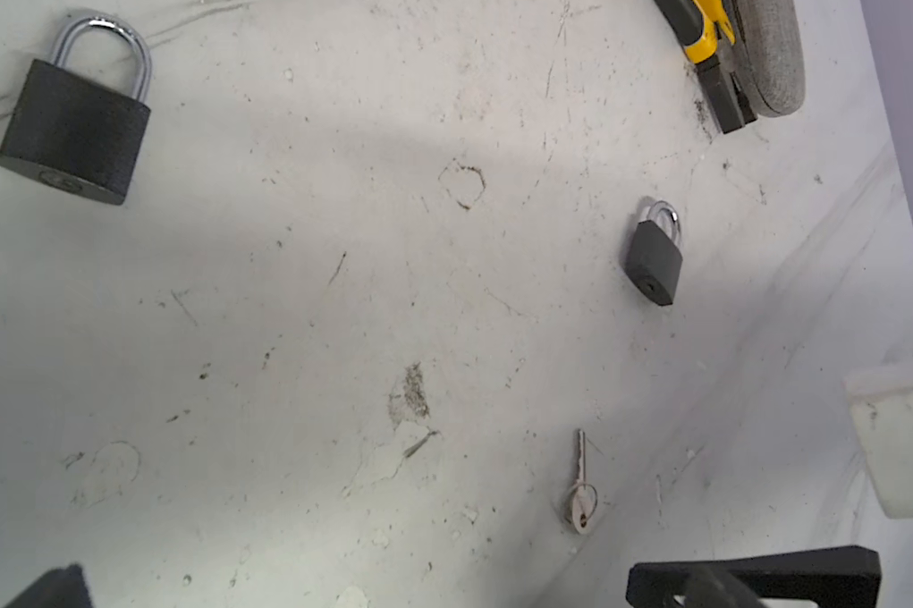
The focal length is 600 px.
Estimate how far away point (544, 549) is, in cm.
24.1
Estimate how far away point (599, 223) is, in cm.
30.1
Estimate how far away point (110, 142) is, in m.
0.169
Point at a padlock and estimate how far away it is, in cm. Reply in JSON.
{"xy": [77, 125], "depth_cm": 16.4}
